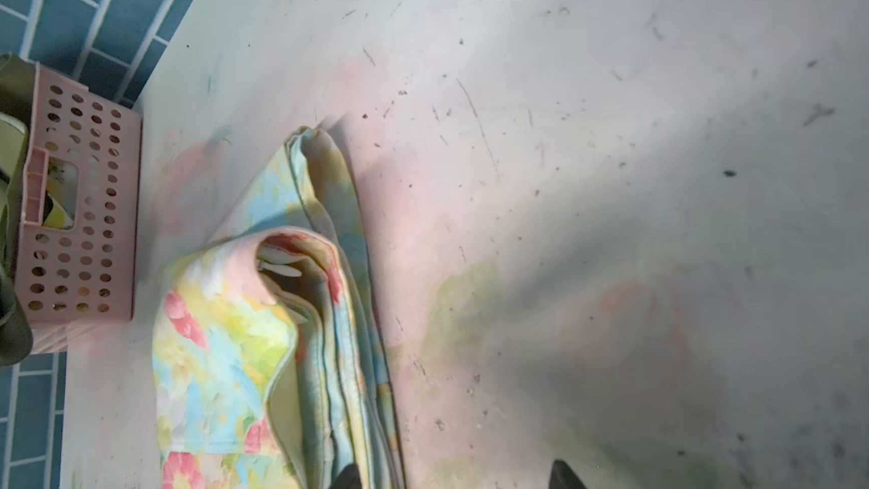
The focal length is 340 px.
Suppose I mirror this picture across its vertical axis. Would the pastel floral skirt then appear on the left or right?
right
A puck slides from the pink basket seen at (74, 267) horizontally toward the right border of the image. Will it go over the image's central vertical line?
yes
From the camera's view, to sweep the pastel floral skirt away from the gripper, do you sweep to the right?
no
